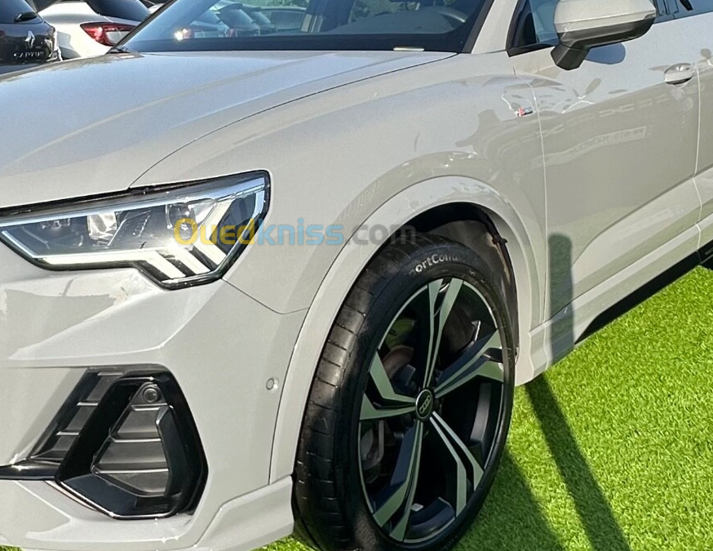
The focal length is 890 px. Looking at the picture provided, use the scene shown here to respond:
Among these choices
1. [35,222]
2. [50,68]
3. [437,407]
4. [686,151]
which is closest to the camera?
[35,222]

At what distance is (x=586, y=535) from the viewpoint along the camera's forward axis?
2266 millimetres

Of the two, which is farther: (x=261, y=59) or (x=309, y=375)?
(x=261, y=59)

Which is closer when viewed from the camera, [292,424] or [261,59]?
[292,424]

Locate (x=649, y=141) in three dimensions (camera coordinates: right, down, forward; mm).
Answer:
(916, -422, 2842)

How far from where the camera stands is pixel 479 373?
221 centimetres

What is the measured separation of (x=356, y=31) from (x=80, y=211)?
47.5 inches

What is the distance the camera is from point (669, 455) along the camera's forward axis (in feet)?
8.69

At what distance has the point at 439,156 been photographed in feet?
6.61

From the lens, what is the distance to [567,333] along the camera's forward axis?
2602mm

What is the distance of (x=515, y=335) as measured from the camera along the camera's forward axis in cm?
241

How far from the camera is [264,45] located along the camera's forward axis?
8.28ft

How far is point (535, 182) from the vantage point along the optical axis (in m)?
2.32

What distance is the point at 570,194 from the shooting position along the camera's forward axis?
248cm

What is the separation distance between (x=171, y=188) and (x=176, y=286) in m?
0.18

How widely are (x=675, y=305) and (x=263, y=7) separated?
2143mm

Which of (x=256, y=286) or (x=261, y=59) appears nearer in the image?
(x=256, y=286)

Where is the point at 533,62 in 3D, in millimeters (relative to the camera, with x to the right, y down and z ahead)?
(470, -570, 2388)

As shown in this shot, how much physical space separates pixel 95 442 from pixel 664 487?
1.59 metres

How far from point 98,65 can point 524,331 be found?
1.40 metres

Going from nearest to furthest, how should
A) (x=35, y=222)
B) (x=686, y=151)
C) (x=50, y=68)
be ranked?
(x=35, y=222)
(x=50, y=68)
(x=686, y=151)

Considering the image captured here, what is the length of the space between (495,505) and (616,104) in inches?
47.2

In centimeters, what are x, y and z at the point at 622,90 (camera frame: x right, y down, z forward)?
(79, -55, 269)
